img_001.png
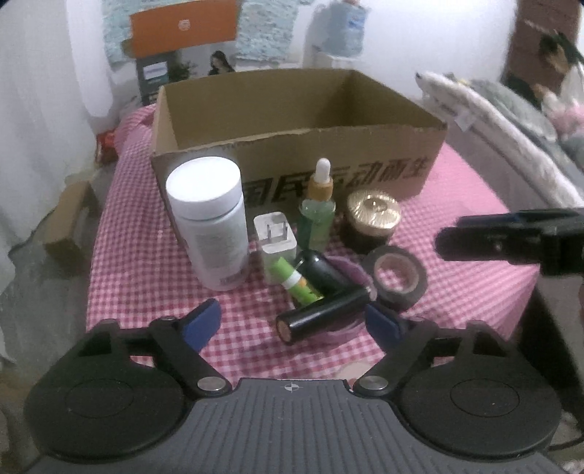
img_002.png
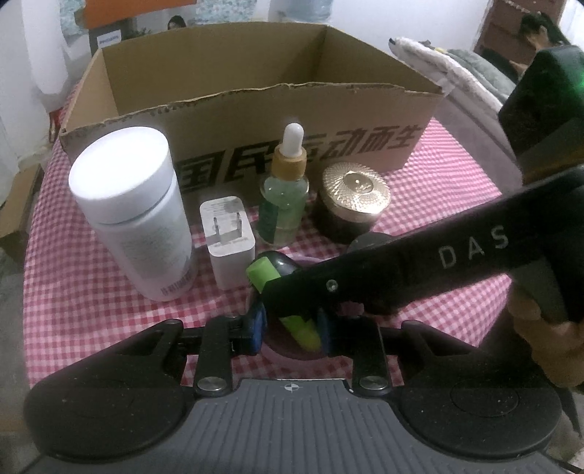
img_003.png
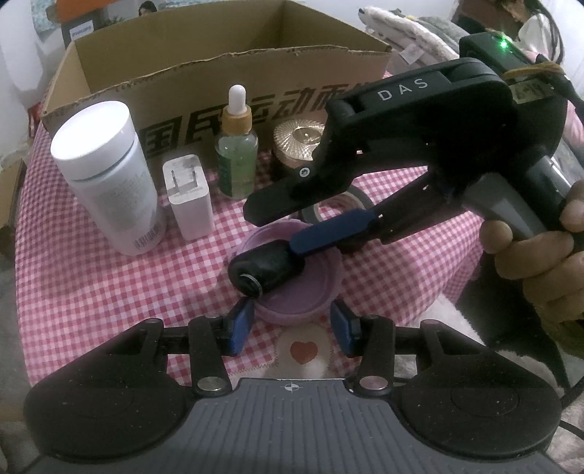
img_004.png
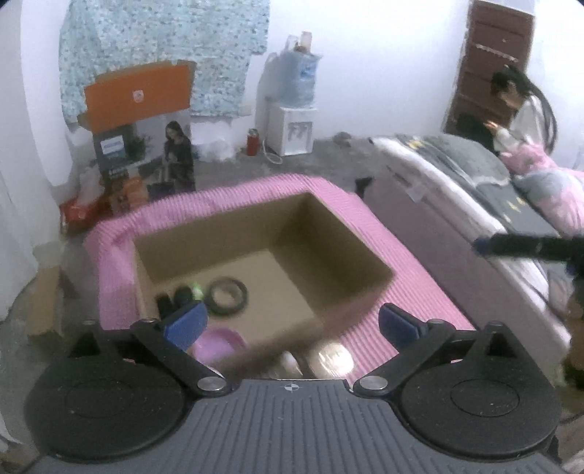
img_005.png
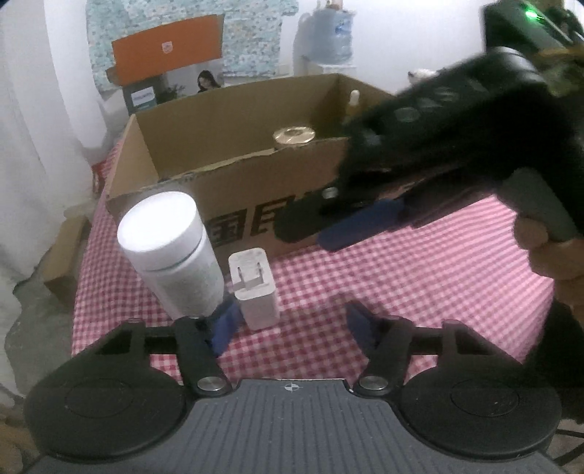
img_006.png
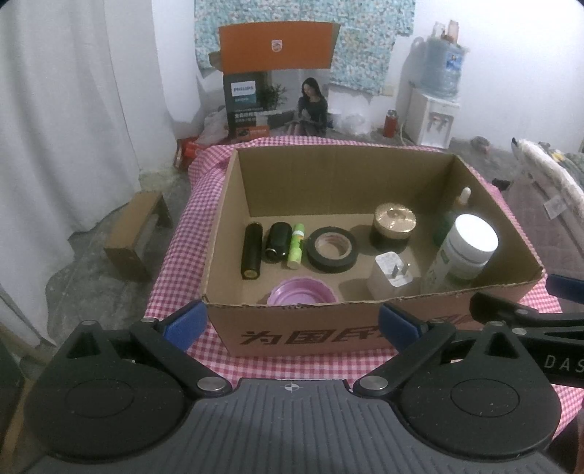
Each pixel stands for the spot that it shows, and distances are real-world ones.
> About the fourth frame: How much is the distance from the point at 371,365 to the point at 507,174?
The vector from the point at 371,365 to the point at 507,174 has a length of 1104 mm.
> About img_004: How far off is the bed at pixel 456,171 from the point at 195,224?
A straight line from the point at 195,224 to the bed at pixel 456,171 would be 818 mm long.
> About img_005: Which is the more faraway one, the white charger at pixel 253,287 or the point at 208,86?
Of the white charger at pixel 253,287 and the point at 208,86, the camera is farther from the point at 208,86.
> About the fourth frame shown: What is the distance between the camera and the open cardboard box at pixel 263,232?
The z-distance from the camera to the open cardboard box at pixel 263,232 is 478 mm.
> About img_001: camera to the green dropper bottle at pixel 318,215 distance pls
From the lens, the green dropper bottle at pixel 318,215 is about 236 mm away.
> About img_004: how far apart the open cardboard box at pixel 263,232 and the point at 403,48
The segment joining the open cardboard box at pixel 263,232 and the point at 403,48 has a length of 2406 mm.
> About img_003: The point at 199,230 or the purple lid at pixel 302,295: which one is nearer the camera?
Between the point at 199,230 and the purple lid at pixel 302,295, the one closer to the camera is the purple lid at pixel 302,295.
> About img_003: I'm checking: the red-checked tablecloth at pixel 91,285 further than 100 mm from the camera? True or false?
True.
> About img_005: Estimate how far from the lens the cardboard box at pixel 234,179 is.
The photo places the cardboard box at pixel 234,179 at a depth of 179 mm.
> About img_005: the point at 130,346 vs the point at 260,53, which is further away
Comparing how far the point at 130,346 and the point at 260,53 are from the camera, the farther is the point at 260,53.
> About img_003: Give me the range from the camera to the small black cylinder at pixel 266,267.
The z-distance from the camera to the small black cylinder at pixel 266,267 is 160 mm.
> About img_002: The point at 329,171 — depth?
In camera coordinates, the point at 329,171 has a depth of 209 mm.
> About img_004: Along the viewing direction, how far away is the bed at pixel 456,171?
The estimated depth of the bed at pixel 456,171 from the camera is 776 mm.
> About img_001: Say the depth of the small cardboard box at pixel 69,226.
Looking through the camera, the small cardboard box at pixel 69,226 is about 651 mm away.
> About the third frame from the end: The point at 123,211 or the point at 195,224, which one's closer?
Comparing how far the point at 195,224 and the point at 123,211 are from the camera, the nearer is the point at 195,224.
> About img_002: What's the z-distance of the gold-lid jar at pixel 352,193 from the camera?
The photo places the gold-lid jar at pixel 352,193 at a depth of 199 mm.
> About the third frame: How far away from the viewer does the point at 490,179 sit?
Measured from the camera, the point at 490,179 is 114 mm away.
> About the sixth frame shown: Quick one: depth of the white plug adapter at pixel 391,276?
In camera coordinates, the white plug adapter at pixel 391,276 has a depth of 266 mm.
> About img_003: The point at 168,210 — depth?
The camera's distance to the point at 168,210 comes out to 215 mm.
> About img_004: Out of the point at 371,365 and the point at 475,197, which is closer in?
In the comparison between the point at 371,365 and the point at 475,197, the closer to the camera is the point at 371,365.
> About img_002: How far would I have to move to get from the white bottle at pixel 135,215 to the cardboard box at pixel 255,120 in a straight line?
The white bottle at pixel 135,215 and the cardboard box at pixel 255,120 sit about 94 mm from each other.
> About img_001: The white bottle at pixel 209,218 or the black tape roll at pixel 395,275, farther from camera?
Comparing the white bottle at pixel 209,218 with the black tape roll at pixel 395,275, the object at greater depth is the black tape roll.
